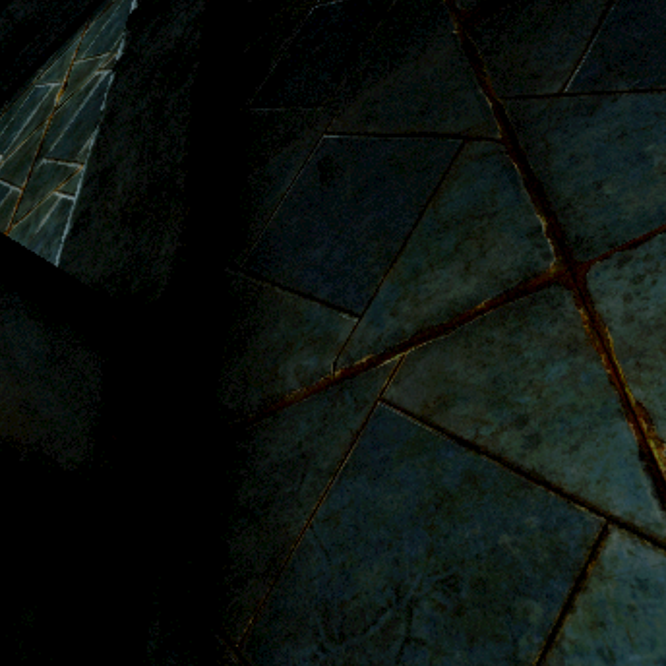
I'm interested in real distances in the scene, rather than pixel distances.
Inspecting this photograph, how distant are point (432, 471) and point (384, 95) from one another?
1.14m

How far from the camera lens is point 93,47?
505 centimetres

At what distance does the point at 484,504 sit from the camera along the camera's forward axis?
1.04 metres

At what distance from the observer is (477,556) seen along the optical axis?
101cm

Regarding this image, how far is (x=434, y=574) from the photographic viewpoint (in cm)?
104

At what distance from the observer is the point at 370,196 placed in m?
1.59

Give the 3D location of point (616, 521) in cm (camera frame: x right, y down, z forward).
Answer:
(41, 27, 91)

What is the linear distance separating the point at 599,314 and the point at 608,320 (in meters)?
0.02

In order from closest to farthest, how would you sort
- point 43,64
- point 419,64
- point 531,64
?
point 531,64 < point 419,64 < point 43,64

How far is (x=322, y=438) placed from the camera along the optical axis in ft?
4.37

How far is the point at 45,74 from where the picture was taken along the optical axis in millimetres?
5814

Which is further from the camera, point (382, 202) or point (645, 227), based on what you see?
point (382, 202)

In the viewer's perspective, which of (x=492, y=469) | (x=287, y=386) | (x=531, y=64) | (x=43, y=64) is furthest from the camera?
(x=43, y=64)

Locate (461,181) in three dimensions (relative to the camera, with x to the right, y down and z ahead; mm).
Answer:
(292, -347, 1410)

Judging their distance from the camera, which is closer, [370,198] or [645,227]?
[645,227]

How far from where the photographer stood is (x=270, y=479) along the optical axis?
137 centimetres

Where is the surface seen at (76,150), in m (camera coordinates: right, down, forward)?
(-1.63, -1.16, 3.87)

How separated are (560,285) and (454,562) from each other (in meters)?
0.53

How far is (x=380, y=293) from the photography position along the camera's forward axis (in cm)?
140

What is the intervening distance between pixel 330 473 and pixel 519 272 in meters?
0.55

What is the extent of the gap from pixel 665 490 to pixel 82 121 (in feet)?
13.9

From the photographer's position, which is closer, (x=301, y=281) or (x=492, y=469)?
(x=492, y=469)

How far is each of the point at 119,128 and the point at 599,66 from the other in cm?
225
